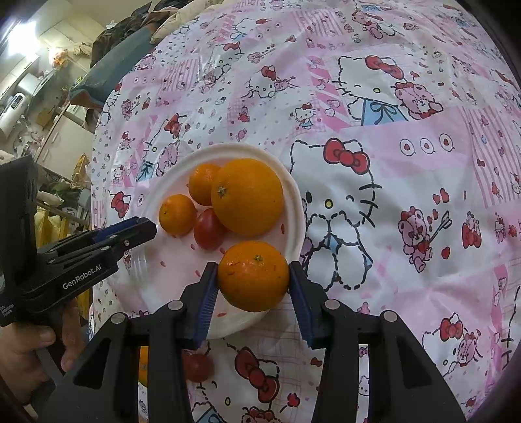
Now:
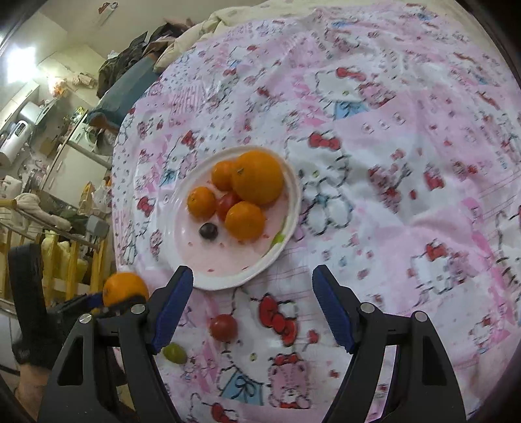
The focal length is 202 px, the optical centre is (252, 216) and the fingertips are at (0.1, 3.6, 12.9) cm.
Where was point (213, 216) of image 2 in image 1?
[190, 235]
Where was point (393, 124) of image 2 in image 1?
[439, 148]
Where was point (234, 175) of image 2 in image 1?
[215, 193]
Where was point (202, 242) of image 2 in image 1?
[175, 264]
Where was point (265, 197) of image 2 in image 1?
[255, 227]
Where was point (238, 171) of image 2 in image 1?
[220, 192]
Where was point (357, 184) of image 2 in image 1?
[382, 228]
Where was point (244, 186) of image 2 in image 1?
[226, 213]
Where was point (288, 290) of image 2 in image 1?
[272, 352]
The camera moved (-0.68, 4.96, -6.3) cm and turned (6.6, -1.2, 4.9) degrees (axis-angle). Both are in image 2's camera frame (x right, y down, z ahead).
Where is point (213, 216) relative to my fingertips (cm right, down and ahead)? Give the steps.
In image 1: (190, 235)
Lens distortion: small
Without the rotation = (190, 235) rotated by (-6.6, 1.2, -4.9) degrees = (196, 264)
Parallax in y = 264 - 216 = 48 px
Pixels from centre = 264 - 216 = 48 px
Depth = (focal length * move down - pixels from centre * move ahead) / parallax = (202 * 4.96 - 48 * (-6.3)) / 48 = (1001.92 - (-302.4)) / 48 = 1304.32 / 48 = 27.2 cm
Right of the camera = (x - centre x) * depth / focal length = (213 - 252) * 27.2 / 202 = -5.3 cm
Down from the camera = (y - centre y) * depth / focal length = (216 - 216) * 27.2 / 202 = 0.0 cm
From the fingertips = (right, down, depth) - fingertips = (-5.3, 0.0, 27.2) - (0.1, 3.6, 12.9) = (-5.4, -3.6, 14.3) cm
Is that point where the fingertips would close? no
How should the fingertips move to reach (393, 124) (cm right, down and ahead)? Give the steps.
In image 1: (439, 148)
Lens distortion: too large to triangulate
Depth by eye ~ 17.7 cm
Right of the camera ~ 16.7 cm
Down from the camera ~ -11.0 cm
From the fingertips = (right, down, depth) - fingertips = (16.7, -11.0, 17.7) - (0.1, 3.6, 12.9) = (16.6, -14.6, 4.8) cm
Is that point where the fingertips would close? no
